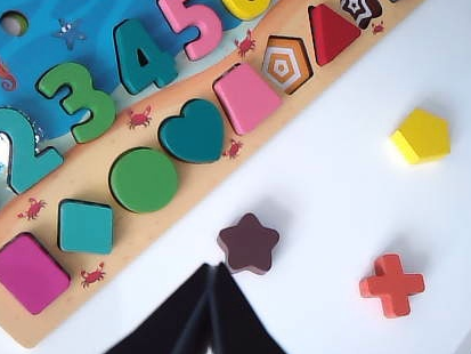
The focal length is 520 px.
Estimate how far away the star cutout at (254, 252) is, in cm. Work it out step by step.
Physical size ≈ 3.0 cm
Edges: (235, 225), (267, 271)
Size in pixels = √((267 - 235)² + (271 - 225)²) = 56 px
Distance from the camera = focal length × physical size / size in pixels = 520 × 3.0 / 56 = 27.9 cm
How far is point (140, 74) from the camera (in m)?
0.264
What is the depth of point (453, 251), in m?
0.312
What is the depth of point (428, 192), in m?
0.321
